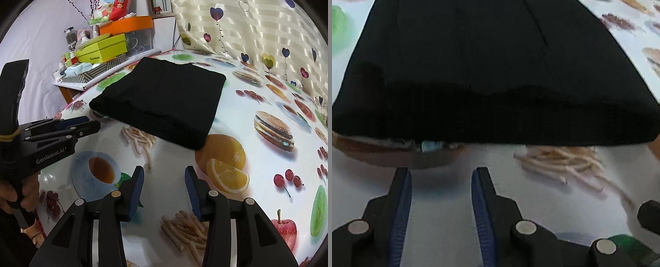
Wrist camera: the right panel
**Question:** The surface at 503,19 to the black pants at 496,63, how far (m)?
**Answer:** 0.06 m

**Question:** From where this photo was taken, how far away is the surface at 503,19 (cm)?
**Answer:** 20 cm

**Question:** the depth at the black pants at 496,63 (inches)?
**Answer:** 6 in

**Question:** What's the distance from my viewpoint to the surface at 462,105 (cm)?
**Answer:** 15 cm

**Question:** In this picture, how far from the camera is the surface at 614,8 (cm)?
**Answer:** 35 cm

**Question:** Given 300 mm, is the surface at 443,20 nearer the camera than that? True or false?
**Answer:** True

